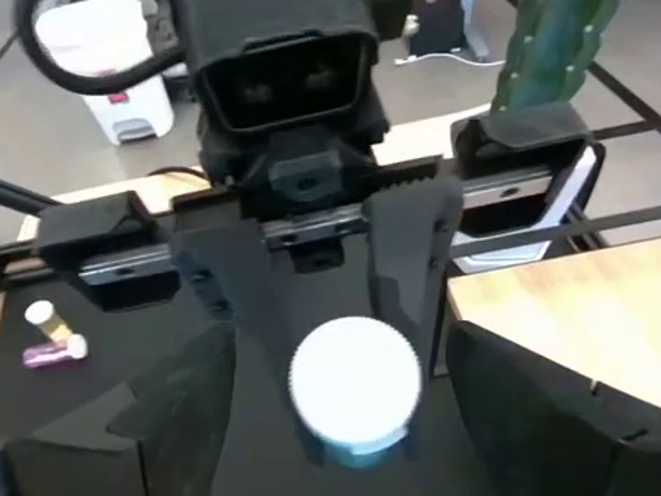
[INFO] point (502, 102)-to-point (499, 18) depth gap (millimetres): 2310
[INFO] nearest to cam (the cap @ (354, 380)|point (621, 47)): cap @ (354, 380)
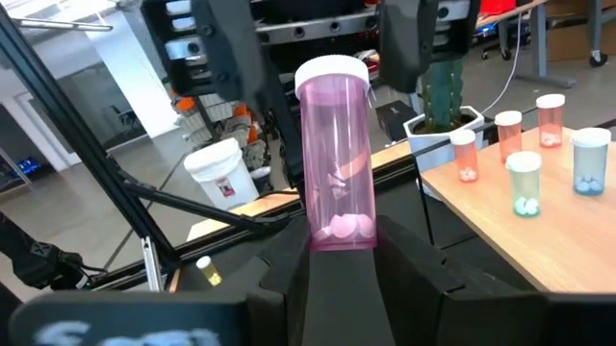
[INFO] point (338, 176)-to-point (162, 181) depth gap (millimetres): 3694
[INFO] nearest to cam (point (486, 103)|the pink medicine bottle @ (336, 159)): pink medicine bottle @ (336, 159)
